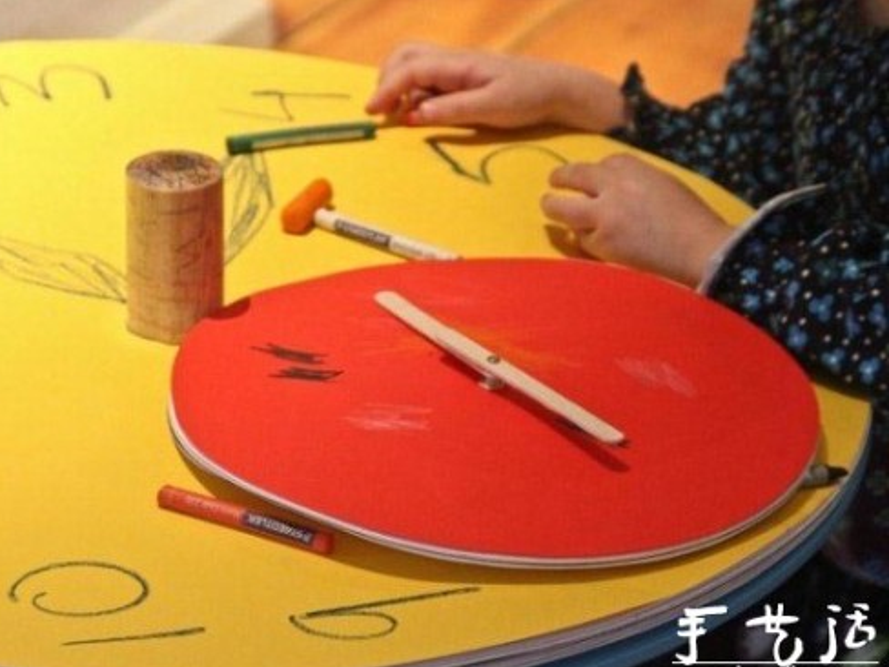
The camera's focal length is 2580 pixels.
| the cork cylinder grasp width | 4 cm. |
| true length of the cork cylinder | 7 cm. |
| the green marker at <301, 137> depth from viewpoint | 112 cm. |
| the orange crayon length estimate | 6 cm. |
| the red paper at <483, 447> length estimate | 23 cm. |
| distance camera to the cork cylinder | 96 cm. |
